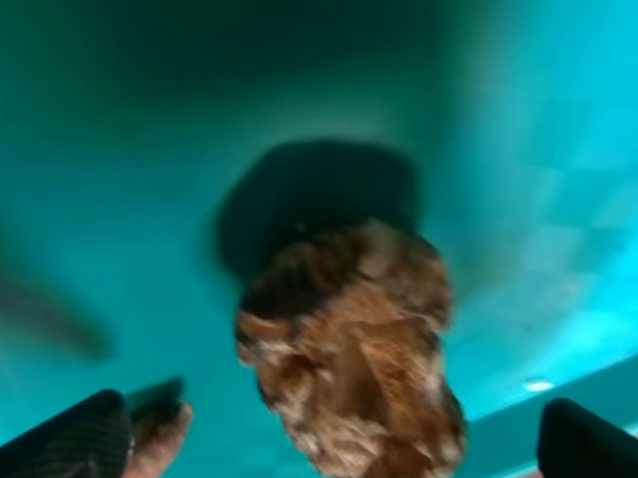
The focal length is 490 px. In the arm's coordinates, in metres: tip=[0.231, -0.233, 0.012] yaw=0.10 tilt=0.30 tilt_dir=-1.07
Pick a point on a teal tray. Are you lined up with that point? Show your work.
Teal tray: pixel (81, 100)
Where the gripper would land: (331, 416)
Gap right in the picture ≈ -0.031 m
Gap up in the picture ≈ 0.060 m
Picture right, in the arm's axes = (cos(yaw), sin(yaw)) = (cos(0.10), sin(0.10)) = (0.995, 0.100)
Picture up, in the arm's axes = (-sin(yaw), cos(yaw)) = (-0.100, 0.995)
Move = gap right × picture right + gap up × picture up = -0.031 × (0.995, 0.100) + 0.060 × (-0.100, 0.995) = (-0.037, 0.057) m
New position = tip + move = (0.231, -0.233) + (-0.037, 0.057) = (0.194, -0.176) m
Distance to move = √((-0.037)² + 0.057²) = 0.068 m
Lined up (within 0.02 m)? 0.068 ≥ 0.02, so no
